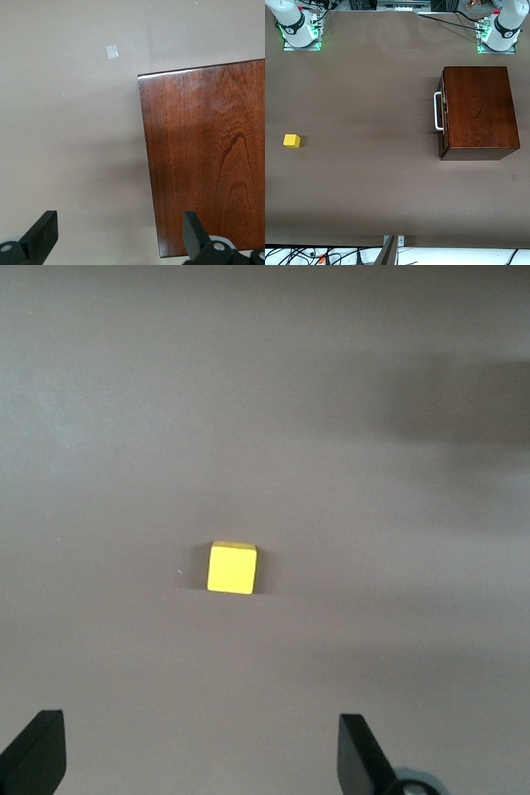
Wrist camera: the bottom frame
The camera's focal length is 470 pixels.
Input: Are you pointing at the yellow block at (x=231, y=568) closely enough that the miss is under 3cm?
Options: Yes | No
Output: Yes
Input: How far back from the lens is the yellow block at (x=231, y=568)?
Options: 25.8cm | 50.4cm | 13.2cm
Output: 50.4cm
